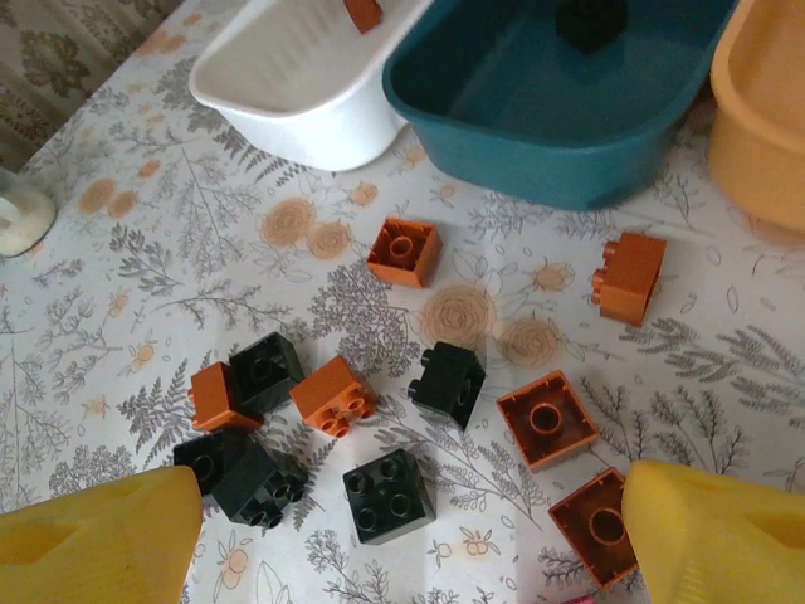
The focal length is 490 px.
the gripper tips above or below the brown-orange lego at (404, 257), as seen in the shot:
below
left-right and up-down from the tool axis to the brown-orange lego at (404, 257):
left by 0.1 centimetres / down by 2.0 centimetres
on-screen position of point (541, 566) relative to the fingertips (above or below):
below
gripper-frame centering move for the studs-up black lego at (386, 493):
left by 0.9 centimetres / down by 9.6 centimetres
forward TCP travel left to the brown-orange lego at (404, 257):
18.5 centimetres
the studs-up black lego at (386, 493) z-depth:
21.5 centimetres
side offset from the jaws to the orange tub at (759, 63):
right by 19.2 centimetres
